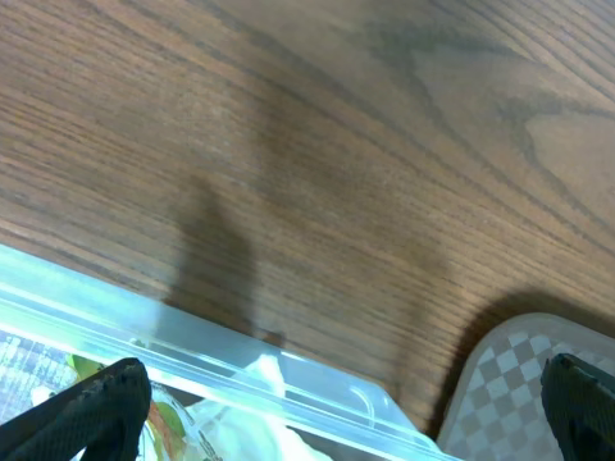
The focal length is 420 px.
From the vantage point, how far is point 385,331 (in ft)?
0.80

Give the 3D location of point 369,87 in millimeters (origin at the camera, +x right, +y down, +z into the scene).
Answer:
(37, -84, 241)

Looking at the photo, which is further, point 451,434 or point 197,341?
point 451,434

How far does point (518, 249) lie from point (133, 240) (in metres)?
0.23

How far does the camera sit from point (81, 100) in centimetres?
22.8

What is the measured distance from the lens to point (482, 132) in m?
0.25

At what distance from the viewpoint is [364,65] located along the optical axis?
241mm

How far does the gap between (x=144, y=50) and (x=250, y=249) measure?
12.0cm

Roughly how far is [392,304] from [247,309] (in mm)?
84

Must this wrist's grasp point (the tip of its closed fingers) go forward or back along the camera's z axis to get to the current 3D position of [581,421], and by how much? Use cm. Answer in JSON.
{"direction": "back", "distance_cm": 1.9}

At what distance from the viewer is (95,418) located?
0.08 metres

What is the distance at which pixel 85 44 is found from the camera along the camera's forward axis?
0.745 ft

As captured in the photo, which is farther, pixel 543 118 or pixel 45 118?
pixel 543 118

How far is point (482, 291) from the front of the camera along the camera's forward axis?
250 millimetres

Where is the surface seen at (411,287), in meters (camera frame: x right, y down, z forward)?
(0.063, 0.034, 0.246)

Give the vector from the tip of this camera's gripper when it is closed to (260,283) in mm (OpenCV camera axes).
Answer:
(-34, -4, 143)

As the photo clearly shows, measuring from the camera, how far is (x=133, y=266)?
23.2 cm

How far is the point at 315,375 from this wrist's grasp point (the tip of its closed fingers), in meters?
0.15

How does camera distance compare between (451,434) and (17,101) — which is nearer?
(17,101)

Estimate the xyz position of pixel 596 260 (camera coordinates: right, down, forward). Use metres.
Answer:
(0.191, 0.020, 0.257)

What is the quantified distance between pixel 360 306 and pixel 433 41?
165 millimetres

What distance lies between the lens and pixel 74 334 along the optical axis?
0.462 feet

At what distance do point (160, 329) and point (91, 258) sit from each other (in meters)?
0.05

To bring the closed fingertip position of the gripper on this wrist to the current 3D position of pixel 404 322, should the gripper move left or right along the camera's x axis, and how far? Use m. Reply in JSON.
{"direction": "right", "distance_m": 0.050}

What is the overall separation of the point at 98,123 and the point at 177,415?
156 millimetres
